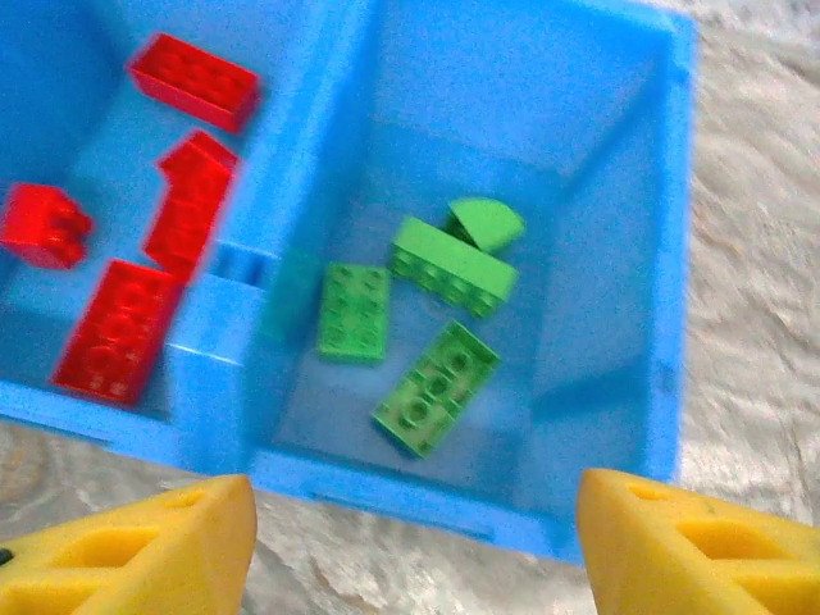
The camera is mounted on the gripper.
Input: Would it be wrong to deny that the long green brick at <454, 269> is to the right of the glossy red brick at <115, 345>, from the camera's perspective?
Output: yes
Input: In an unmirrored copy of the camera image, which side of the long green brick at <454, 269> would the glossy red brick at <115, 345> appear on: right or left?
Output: left
